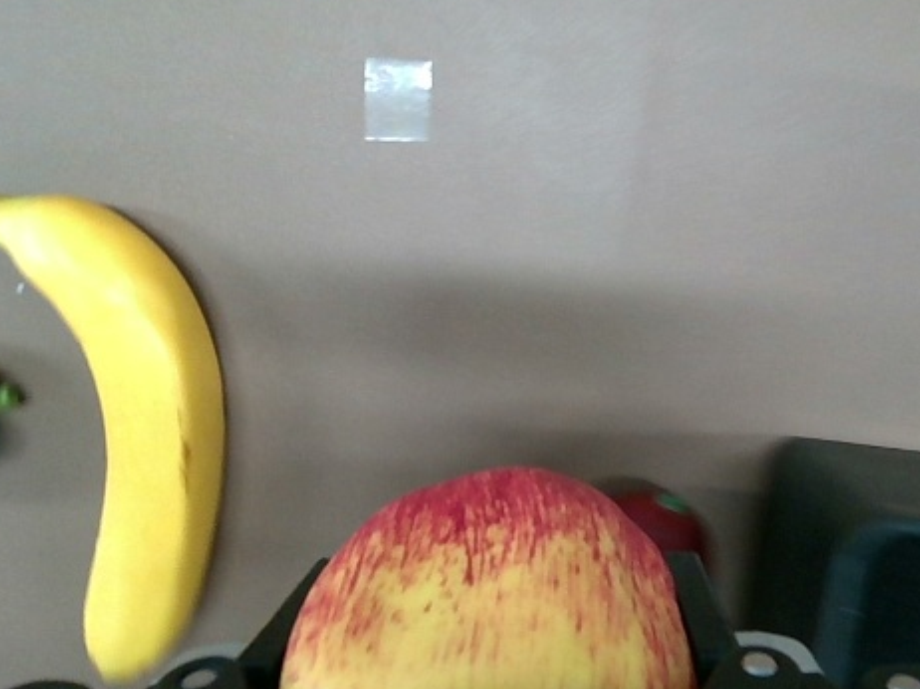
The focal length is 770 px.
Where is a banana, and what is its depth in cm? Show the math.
Location: (124, 299)
Edge pixels: (44, 195), (191, 616)
Size in pixels = √((191 − 44)² + (616 − 195)²) = 446 px
Real size ≈ 16.5 cm
Distance = focal length × real size ÷ size in pixels = 770 × 16.5 ÷ 446 = 28.5 cm
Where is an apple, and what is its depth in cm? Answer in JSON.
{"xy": [492, 626], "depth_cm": 10.1}
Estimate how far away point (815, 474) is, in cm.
26.8
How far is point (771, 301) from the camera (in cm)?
30.4
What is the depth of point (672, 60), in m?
0.29
